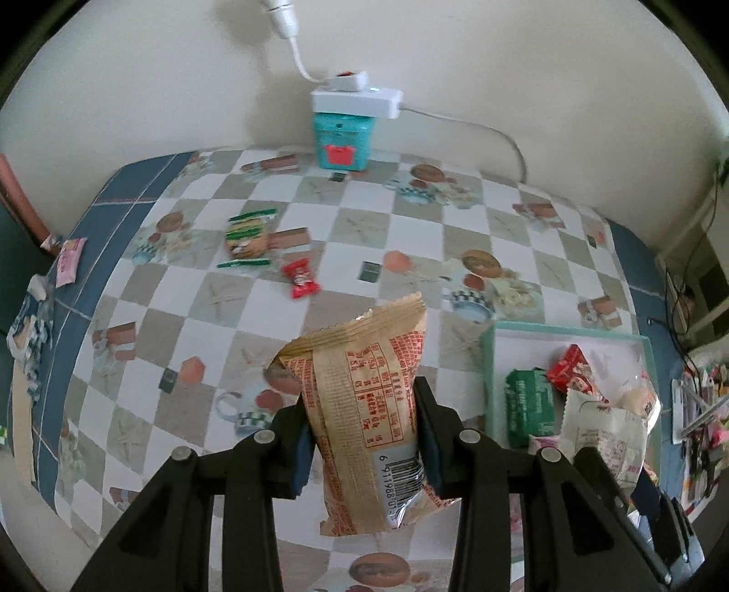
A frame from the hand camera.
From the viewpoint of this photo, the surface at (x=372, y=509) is 3 in away.
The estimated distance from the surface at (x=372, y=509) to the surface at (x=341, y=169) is 16 in.
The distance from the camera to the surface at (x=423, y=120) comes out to 14 in.
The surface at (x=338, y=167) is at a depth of 15 in.
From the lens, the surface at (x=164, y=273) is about 11 in away.
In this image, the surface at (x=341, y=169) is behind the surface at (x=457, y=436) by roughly 12 in.
